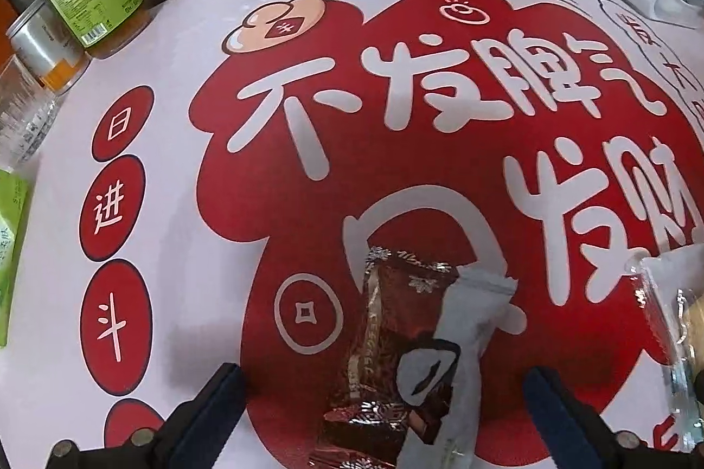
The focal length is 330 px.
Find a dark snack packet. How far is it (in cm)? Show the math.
Pixel: (400, 421)
Endpoints: (347, 354), (480, 392)
Size in pixels = sqrt((480 - 347)**2 + (392 - 354)**2) = 138 px
Actual size ~ 4.4 cm
Depth = focal length * actual size / size in pixels = 330 * 4.4 / 138 = 10.5 cm
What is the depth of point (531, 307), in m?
0.119
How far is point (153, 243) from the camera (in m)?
0.128
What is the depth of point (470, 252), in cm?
12.5
